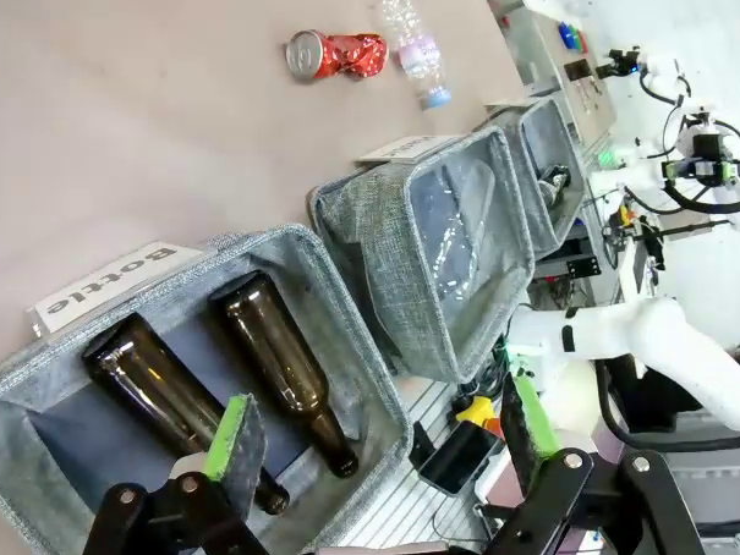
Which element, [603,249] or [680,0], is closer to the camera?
[603,249]

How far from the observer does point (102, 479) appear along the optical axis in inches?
9.97

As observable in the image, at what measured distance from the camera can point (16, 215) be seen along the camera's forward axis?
0.24m

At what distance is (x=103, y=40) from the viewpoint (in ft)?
0.94

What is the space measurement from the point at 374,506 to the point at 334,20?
27.33 inches

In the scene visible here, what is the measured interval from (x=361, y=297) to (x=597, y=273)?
5.647 feet

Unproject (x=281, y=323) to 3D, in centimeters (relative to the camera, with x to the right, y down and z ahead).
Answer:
(-6.7, 3.5, 33.2)

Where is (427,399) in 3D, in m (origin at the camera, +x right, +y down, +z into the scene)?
(0.101, 0.214, 0.756)

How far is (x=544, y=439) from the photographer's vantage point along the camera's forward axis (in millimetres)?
105

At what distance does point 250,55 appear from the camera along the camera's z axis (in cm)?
39.6

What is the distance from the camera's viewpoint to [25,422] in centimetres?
21.4

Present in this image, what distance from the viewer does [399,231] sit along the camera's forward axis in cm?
37.0

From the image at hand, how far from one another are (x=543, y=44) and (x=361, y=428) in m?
1.63

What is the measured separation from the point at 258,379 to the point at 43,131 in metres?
0.26

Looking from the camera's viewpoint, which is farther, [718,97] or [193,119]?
[718,97]

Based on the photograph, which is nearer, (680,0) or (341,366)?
(341,366)

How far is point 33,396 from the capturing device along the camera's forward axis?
8.69 inches

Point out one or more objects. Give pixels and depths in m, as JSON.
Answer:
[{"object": "red can", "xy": [336, 55], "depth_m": 0.421}]
